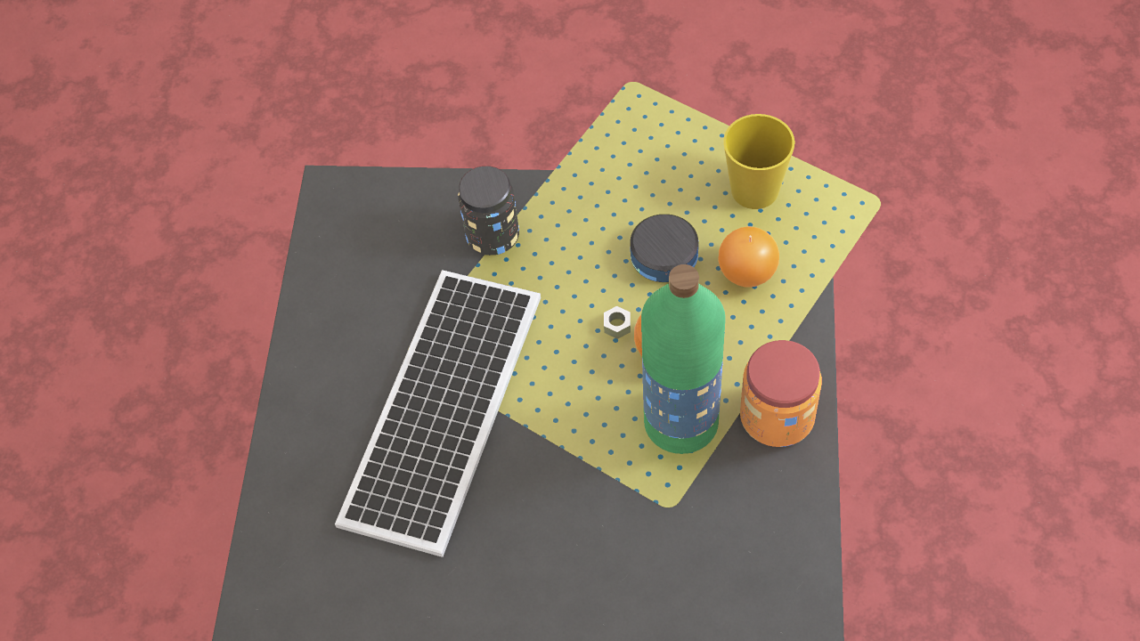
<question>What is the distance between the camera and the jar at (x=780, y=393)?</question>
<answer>The camera is 1.65 meters from the jar at (x=780, y=393).</answer>
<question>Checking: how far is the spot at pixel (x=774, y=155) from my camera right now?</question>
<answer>The spot at pixel (x=774, y=155) sits about 1.90 meters away.</answer>
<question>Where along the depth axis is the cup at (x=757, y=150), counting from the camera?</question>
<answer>The camera is 1.91 meters from the cup at (x=757, y=150).</answer>
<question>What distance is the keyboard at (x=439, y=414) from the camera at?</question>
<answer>1.76 meters or so.</answer>
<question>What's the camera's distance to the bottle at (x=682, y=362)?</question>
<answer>1.55 meters.</answer>
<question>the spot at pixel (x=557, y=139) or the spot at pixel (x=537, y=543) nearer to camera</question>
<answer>It's the spot at pixel (x=537, y=543).</answer>
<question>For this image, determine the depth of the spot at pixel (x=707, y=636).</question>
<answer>About 1.62 meters.</answer>
